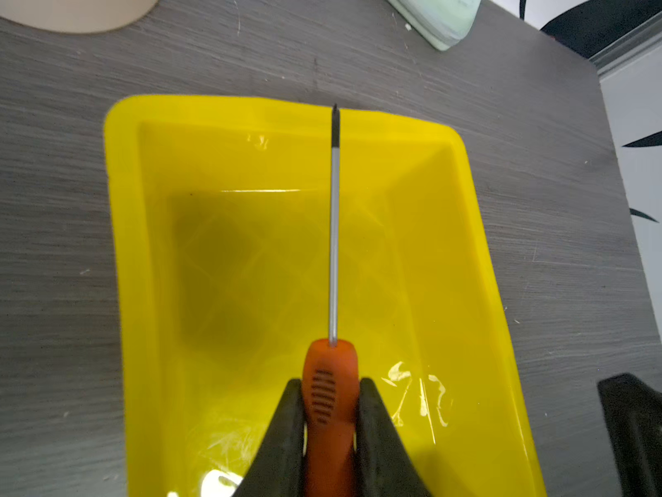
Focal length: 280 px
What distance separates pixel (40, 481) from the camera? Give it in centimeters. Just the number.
12.7
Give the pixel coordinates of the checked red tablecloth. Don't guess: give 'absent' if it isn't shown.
absent
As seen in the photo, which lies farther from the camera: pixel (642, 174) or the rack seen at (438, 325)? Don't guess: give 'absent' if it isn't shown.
absent
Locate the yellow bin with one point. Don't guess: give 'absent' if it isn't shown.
(122, 258)
